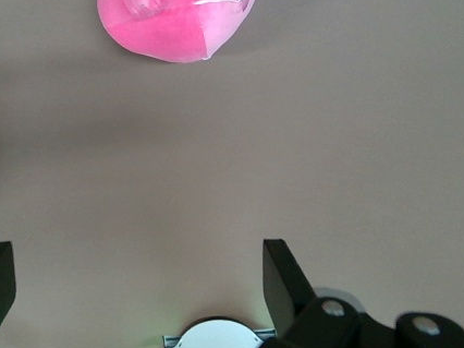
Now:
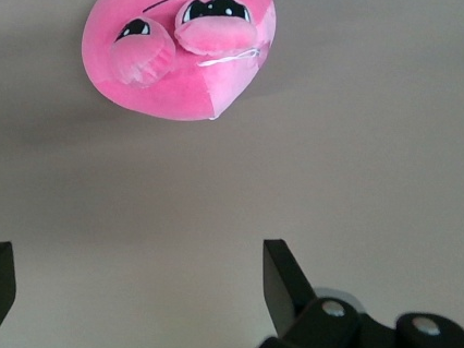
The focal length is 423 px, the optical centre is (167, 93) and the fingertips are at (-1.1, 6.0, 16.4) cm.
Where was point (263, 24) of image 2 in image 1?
out of view
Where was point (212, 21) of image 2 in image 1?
out of view
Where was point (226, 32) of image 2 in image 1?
out of view
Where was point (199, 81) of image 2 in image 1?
[194, 18]
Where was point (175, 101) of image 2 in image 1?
[174, 36]
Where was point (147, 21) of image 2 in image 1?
out of view
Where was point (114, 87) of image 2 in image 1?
[125, 28]
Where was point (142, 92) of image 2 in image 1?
[147, 27]
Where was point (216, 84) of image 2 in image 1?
[207, 21]
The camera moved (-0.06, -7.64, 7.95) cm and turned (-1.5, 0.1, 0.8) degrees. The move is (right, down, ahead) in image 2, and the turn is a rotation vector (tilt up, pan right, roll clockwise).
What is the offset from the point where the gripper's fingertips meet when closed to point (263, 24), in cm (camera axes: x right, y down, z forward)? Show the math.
Match in image 1: out of view, so can't triangulate
Estimated depth ~ 35.9 cm
Right of the camera = (x - centre x) * depth / focal length = (263 - 167) * 35.9 / 423 = 8.1 cm
Down from the camera = (y - centre y) * depth / focal length = (24 - 93) * 35.9 / 423 = -5.9 cm
Offset = (right, down, depth) - fingertips = (8.1, -5.9, 35.9) - (-1.1, 6.0, 16.4) = (9.2, -11.9, 19.5) cm
Is that point where the fingertips would close? no
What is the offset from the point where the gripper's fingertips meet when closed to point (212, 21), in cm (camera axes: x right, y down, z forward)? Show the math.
Match in image 1: out of view, so can't triangulate
Estimated depth ~ 29.0 cm
Right of the camera = (x - centre x) * depth / focal length = (212 - 167) * 29.0 / 423 = 3.1 cm
Down from the camera = (y - centre y) * depth / focal length = (21 - 93) * 29.0 / 423 = -4.9 cm
Offset = (right, down, depth) - fingertips = (3.1, -4.9, 29.0) - (-1.1, 6.0, 16.4) = (4.2, -10.9, 12.6) cm
Is that point where the fingertips would close? no
